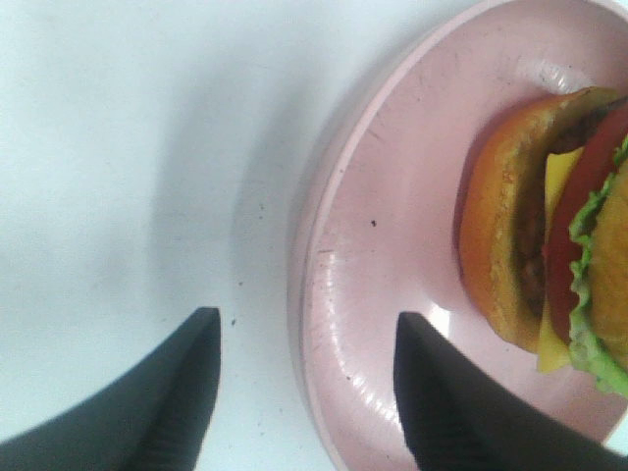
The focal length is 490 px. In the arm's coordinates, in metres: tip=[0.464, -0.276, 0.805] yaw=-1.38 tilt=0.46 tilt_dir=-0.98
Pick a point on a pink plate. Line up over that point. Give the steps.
Pink plate: at (374, 259)
Spot straight below the gripper: (257, 289)
Error right in the picture ≈ 0.043 m
Error up in the picture ≈ 0.006 m
Picture right, in the arm's axes = (cos(yaw), sin(yaw)) = (cos(-1.38), sin(-1.38)) = (0.190, -0.982)
Picture up, in the arm's axes = (-sin(yaw), cos(yaw)) = (0.982, 0.190)
Move = error right × picture right + error up × picture up = 0.043 × (0.190, -0.982) + 0.006 × (0.982, 0.190) = (0.014, -0.041) m
New position = tip + move = (0.464, -0.276) + (0.014, -0.041) = (0.478, -0.317) m
Length of the move = √(0.014² + (-0.041)²) = 0.043 m
Lined up to begin with (within 0.02 m)? 0.043 ≥ 0.02, so no
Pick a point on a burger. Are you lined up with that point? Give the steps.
Burger: at (544, 240)
Spot straight below the gripper: (257, 289)
Error right in the picture ≈ 0.088 m
Error up in the picture ≈ 0.016 m
Picture right, in the arm's axes = (cos(yaw), sin(yaw)) = (cos(-1.38), sin(-1.38)) = (0.190, -0.982)
Picture up, in the arm's axes = (-sin(yaw), cos(yaw)) = (0.982, 0.190)
Move = error right × picture right + error up × picture up = 0.088 × (0.190, -0.982) + 0.016 × (0.982, 0.190) = (0.032, -0.083) m
New position = tip + move = (0.464, -0.276) + (0.032, -0.083) = (0.496, -0.359) m
Length of the move = √(0.032² + (-0.083)²) = 0.089 m
Lined up (within 0.02 m)? 0.089 ≥ 0.02, so no
